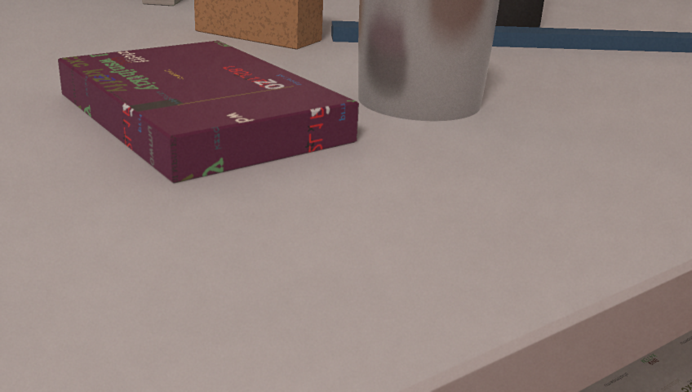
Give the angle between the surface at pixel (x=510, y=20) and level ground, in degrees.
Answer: 90 deg
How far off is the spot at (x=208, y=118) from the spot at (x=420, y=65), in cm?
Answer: 10 centimetres
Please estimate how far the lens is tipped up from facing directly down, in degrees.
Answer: 65 deg
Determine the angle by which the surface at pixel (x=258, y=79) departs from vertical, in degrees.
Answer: 90 deg
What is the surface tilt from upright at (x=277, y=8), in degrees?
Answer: 0 deg
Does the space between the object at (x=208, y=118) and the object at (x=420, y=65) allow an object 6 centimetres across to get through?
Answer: no
